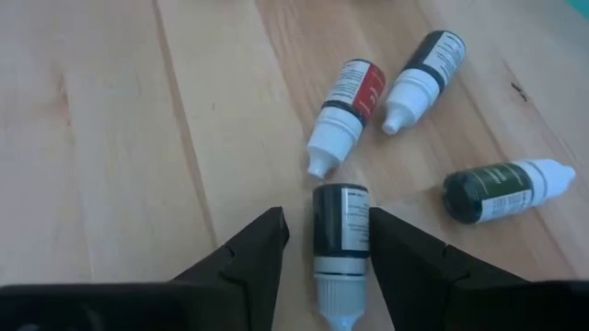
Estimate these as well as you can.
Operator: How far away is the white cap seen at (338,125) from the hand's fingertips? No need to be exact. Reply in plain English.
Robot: Straight-line range from the fingertips to the white cap seen at (338,125): 34 millimetres.
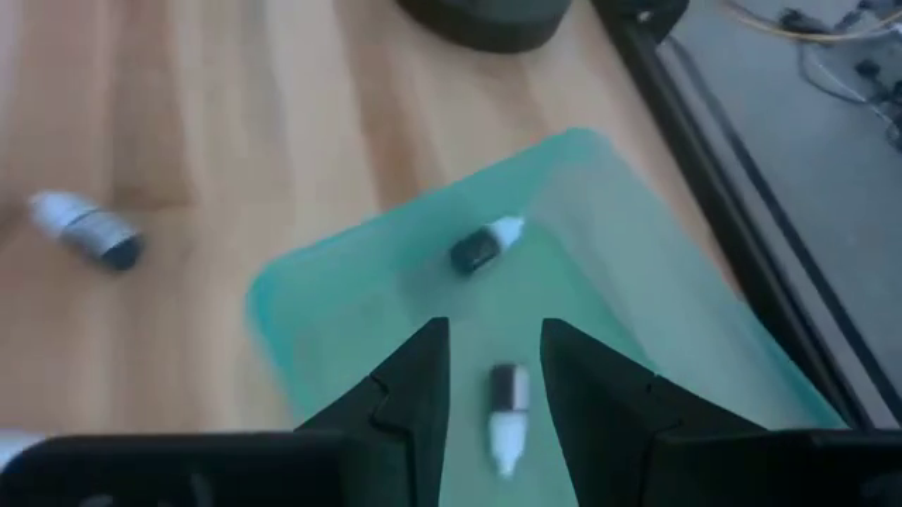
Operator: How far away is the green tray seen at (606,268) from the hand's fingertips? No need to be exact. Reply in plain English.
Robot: Straight-line range from the fingertips to the green tray seen at (606,268): 187 millimetres.
